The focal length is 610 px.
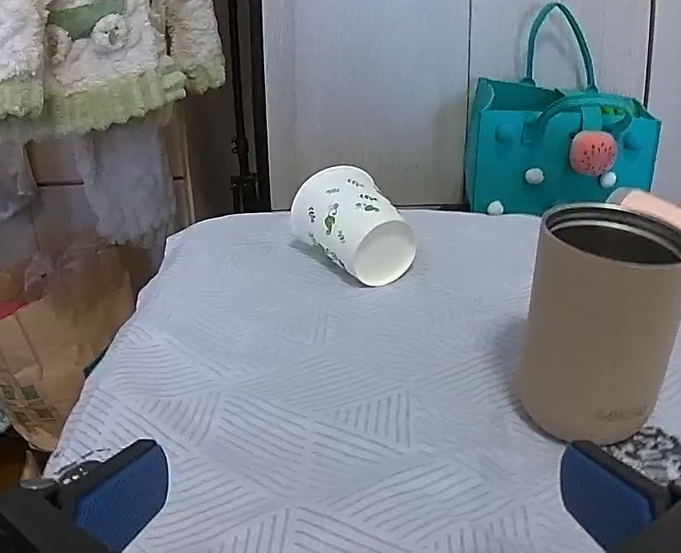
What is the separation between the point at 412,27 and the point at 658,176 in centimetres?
56.4

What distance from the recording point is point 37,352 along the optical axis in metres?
0.922

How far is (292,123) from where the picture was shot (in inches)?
40.38

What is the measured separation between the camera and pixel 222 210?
1.373 meters

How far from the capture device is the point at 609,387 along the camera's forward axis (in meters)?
0.259

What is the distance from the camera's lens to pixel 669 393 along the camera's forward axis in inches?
12.35

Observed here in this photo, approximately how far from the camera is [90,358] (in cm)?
100.8

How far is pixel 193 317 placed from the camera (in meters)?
0.390

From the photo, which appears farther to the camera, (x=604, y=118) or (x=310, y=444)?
(x=604, y=118)

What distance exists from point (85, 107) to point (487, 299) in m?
0.527

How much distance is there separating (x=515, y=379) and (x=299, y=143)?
0.785 meters

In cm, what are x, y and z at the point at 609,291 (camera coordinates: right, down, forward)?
(11.2, 0.6, 24.0)

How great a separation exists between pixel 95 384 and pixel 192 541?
0.138 meters

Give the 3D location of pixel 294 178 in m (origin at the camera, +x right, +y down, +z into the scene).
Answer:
(-0.081, -0.173, 1.068)

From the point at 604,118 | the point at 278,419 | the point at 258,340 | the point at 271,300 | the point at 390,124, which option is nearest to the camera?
the point at 278,419

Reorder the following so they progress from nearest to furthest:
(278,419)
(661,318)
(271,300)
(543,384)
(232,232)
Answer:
1. (661,318)
2. (543,384)
3. (278,419)
4. (271,300)
5. (232,232)

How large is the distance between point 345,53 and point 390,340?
733mm

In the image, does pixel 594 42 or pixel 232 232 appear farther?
pixel 594 42

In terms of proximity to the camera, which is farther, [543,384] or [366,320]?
[366,320]

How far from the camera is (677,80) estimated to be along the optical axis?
1.007 m

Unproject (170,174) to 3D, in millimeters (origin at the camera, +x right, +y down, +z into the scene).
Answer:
(-313, -190, 1095)

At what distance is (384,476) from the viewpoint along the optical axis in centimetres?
26.4

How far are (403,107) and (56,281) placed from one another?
66.7 centimetres
